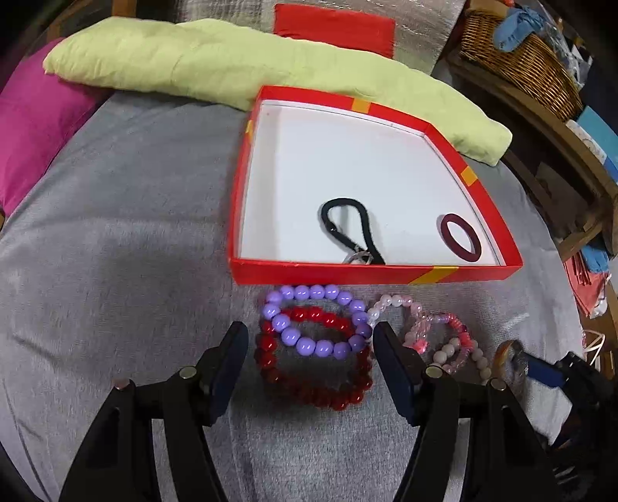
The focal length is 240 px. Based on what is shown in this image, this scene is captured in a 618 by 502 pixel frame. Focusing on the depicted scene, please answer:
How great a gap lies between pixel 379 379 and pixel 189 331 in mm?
112

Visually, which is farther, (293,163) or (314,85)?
(314,85)

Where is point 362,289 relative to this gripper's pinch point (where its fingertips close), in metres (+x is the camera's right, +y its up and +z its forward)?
(0.035, 0.019, 0.021)

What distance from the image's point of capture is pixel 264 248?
15.2 cm

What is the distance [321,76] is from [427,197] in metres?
0.22

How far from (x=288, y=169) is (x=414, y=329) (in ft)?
0.53

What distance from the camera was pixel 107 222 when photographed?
5.32 inches

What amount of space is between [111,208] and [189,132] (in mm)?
125

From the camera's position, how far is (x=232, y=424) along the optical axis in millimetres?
95

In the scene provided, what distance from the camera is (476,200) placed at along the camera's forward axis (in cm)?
22.8

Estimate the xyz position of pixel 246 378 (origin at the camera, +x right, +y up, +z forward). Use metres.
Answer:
(-0.032, -0.059, 0.111)

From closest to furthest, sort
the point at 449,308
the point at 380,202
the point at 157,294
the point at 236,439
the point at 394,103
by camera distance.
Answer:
the point at 236,439 → the point at 157,294 → the point at 449,308 → the point at 380,202 → the point at 394,103

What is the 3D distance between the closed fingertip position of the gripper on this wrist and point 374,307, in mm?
44

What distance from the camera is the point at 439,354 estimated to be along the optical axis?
129mm

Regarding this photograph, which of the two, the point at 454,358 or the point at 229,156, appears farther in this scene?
the point at 229,156

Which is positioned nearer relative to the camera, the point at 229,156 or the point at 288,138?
the point at 229,156

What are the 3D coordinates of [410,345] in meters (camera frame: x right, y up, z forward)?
(0.061, -0.049, 0.127)

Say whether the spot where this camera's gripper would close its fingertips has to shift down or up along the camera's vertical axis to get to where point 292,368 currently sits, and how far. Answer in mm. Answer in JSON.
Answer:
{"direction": "down", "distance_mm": 21}

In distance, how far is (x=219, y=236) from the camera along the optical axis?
153mm

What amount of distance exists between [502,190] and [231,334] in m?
0.51

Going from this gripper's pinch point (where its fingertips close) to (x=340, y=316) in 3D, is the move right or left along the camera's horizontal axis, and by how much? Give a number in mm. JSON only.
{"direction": "right", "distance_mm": 19}

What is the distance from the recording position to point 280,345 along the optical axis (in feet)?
0.41

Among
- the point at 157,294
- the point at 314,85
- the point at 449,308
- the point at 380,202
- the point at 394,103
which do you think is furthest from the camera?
the point at 394,103

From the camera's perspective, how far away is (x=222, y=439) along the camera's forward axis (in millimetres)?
90

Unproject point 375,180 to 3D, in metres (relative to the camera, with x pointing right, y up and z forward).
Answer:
(0.063, 0.081, 0.209)

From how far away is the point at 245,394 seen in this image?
106 mm

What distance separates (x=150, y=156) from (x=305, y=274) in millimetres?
196
